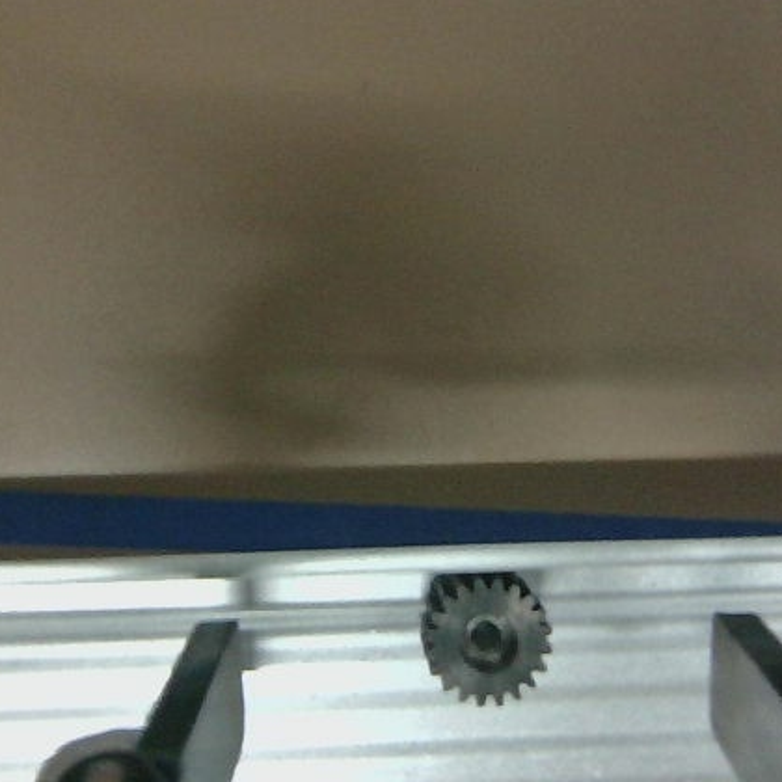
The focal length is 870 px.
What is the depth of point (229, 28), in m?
0.136
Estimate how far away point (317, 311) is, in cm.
14.5
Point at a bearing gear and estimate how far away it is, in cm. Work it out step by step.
Pixel: (485, 628)
Edges: (424, 643), (548, 636)
Size in pixels = sqrt((548 - 424)**2 + (643 - 636)**2) = 124 px
Real size ~ 2.1 cm
Distance = focal length * real size / size in pixels = 870 * 2.1 / 124 = 14.7 cm
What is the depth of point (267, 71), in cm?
13.8
